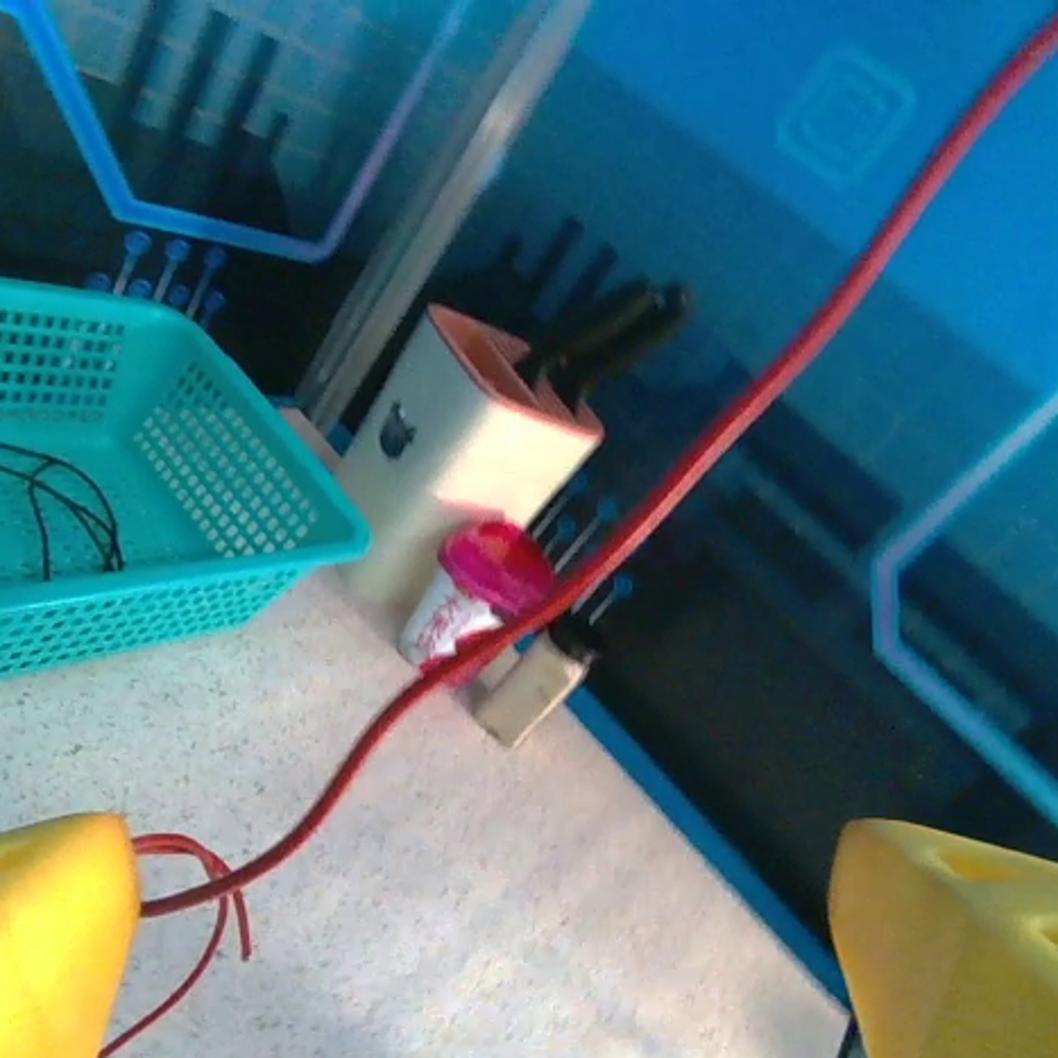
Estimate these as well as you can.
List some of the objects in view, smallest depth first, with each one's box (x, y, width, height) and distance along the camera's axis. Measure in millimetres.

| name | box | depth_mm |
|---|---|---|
| white pink-lidded container | [399, 521, 156, 147] | 616 |
| white knife block | [338, 306, 265, 312] | 624 |

